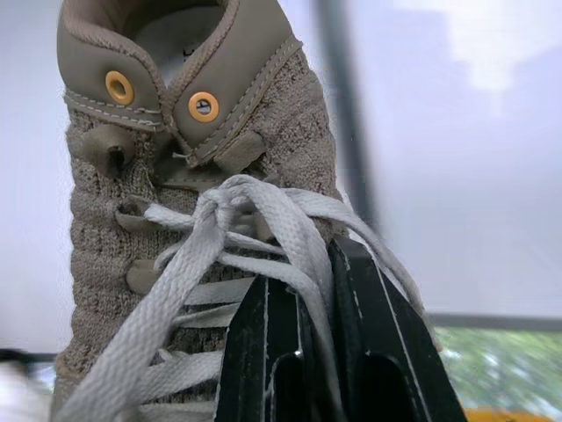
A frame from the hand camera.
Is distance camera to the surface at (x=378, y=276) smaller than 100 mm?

yes

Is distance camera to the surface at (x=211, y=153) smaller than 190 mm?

yes

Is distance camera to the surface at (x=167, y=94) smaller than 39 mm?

no

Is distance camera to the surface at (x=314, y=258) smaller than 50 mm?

no

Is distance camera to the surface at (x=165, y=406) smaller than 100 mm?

yes

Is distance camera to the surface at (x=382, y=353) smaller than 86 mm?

yes

